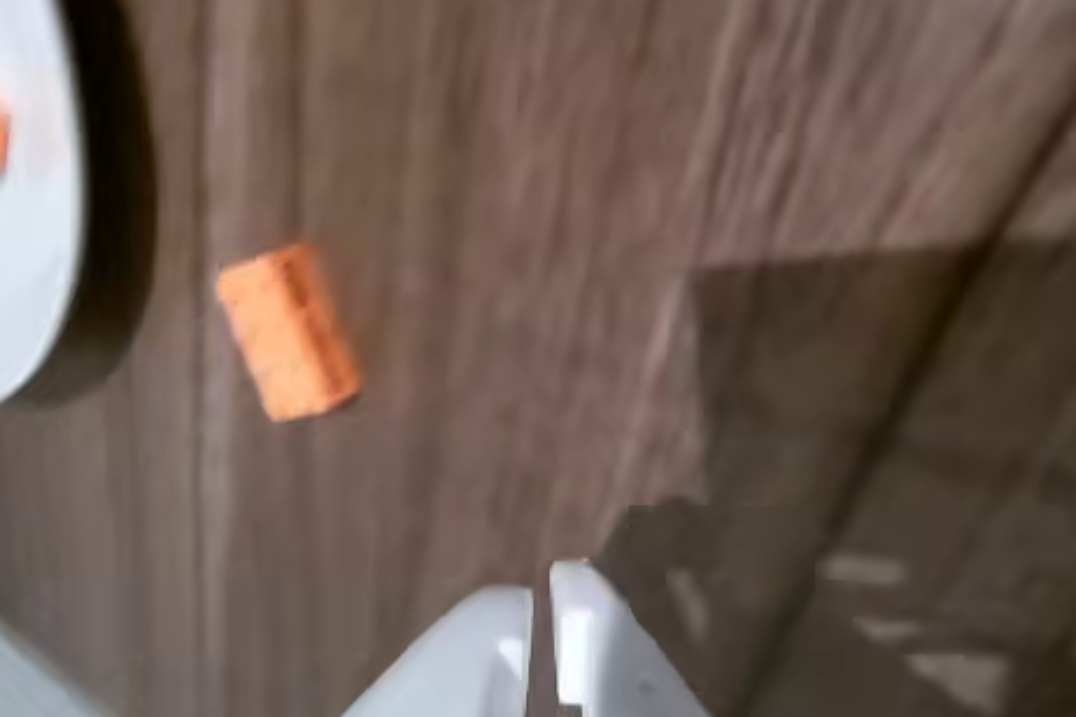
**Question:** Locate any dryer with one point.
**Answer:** Dryer not found

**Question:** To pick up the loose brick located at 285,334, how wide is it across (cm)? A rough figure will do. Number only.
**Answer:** 2

